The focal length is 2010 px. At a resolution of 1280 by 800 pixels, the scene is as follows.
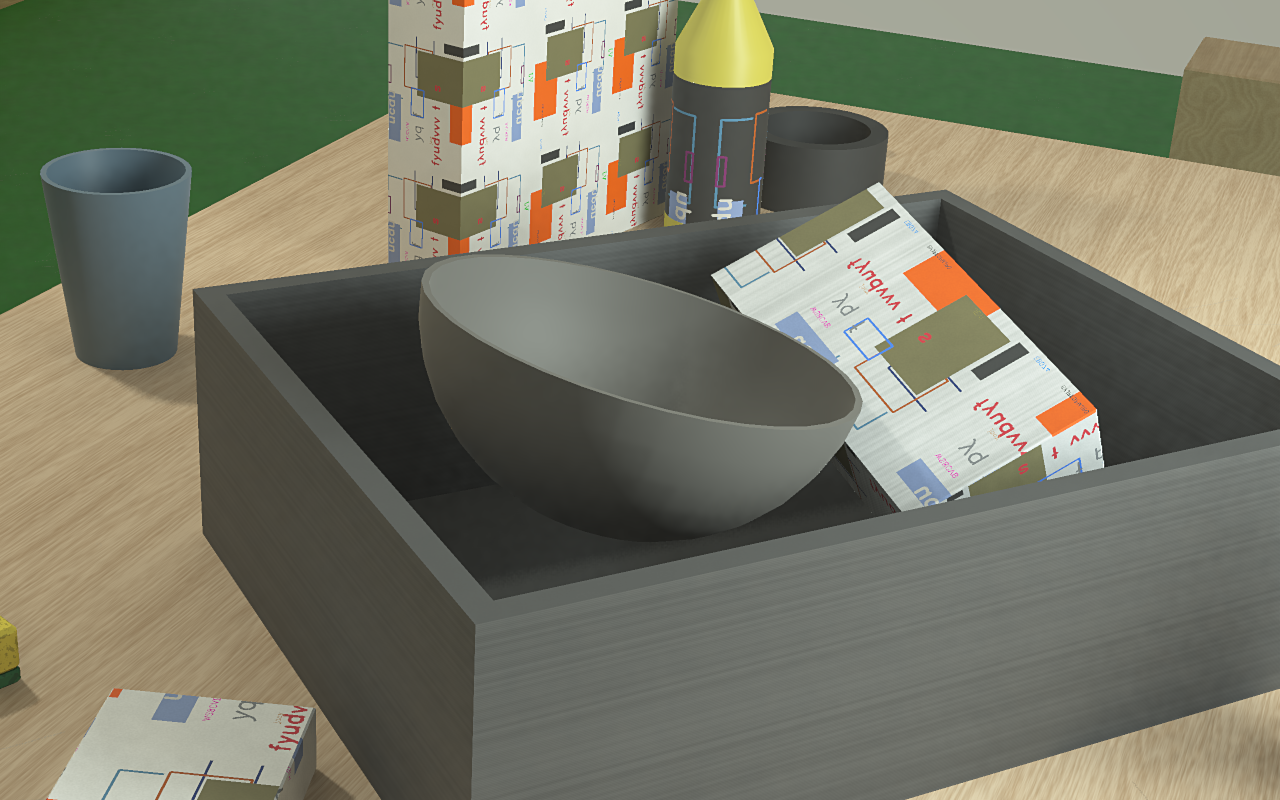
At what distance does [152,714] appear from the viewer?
0.737 meters

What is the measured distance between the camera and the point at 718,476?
736mm

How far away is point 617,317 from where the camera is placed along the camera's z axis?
2.906 feet

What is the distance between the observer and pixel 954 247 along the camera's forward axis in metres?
1.029

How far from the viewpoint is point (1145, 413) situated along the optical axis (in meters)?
0.920

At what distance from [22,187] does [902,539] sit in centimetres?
352.7

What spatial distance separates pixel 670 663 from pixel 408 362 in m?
0.290

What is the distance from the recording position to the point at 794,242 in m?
0.913

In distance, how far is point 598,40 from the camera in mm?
1223

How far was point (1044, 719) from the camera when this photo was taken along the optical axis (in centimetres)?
78.1

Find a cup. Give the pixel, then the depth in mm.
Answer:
[120,251], 1036 mm

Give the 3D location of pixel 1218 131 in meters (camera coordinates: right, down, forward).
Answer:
(1.061, -0.492, 3.687)

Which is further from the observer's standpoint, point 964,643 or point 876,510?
point 876,510

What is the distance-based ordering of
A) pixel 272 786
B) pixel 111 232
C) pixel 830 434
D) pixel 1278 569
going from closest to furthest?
pixel 272 786 → pixel 830 434 → pixel 1278 569 → pixel 111 232

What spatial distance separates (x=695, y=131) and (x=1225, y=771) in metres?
0.596

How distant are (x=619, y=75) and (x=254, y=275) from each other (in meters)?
0.257

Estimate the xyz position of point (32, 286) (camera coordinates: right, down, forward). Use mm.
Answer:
(-1056, -197, 3494)

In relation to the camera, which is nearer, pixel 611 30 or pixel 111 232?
pixel 111 232
